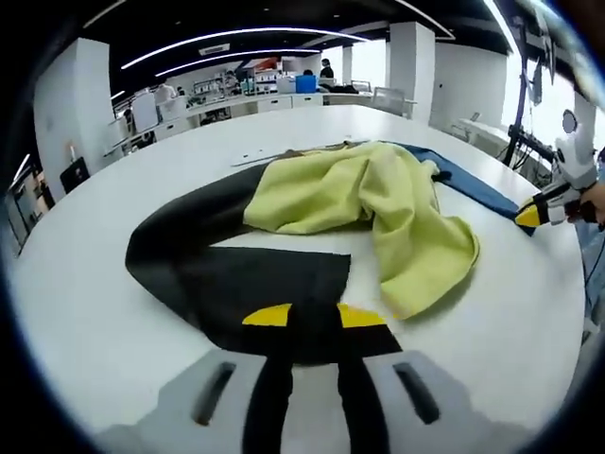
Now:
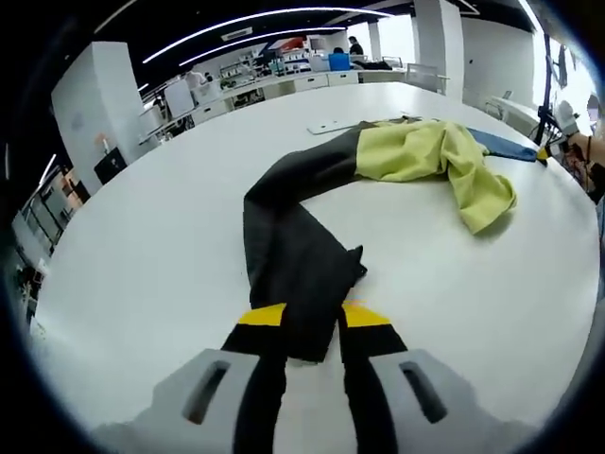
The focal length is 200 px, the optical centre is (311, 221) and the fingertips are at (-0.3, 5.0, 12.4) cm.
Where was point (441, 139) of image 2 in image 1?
[362, 174]
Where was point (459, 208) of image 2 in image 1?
[381, 280]
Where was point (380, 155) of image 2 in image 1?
[282, 197]
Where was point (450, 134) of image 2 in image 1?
[376, 167]
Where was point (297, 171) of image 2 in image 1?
[180, 217]
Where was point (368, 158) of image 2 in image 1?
[262, 203]
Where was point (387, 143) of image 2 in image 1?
[299, 178]
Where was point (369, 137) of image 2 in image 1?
[276, 172]
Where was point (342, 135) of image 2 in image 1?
[245, 170]
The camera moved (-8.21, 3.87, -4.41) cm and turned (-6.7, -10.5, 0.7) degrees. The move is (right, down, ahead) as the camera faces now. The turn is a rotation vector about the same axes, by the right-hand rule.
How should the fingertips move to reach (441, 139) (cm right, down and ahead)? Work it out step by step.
Same point in image 1: (362, 174)
Lens distortion: too large to triangulate
Depth by eye ≈ 17.7 cm
Right of the camera ≈ 14.8 cm
Down from the camera ≈ -9.3 cm
From the fingertips = (right, down, depth) - fingertips = (14.8, -9.3, 17.7) - (-0.3, 5.0, 12.4) = (15.1, -14.3, 5.3) cm
Between the fingers? no
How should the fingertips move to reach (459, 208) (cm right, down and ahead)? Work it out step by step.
Same point in image 1: (381, 280)
Lens distortion: too large to triangulate
Depth by eye ≈ 16.3 cm
Right of the camera ≈ 15.2 cm
Down from the camera ≈ -1.4 cm
From the fingertips = (right, down, depth) - fingertips = (15.2, -1.4, 16.3) - (-0.3, 5.0, 12.4) = (15.5, -6.4, 3.9) cm
Between the fingers? no
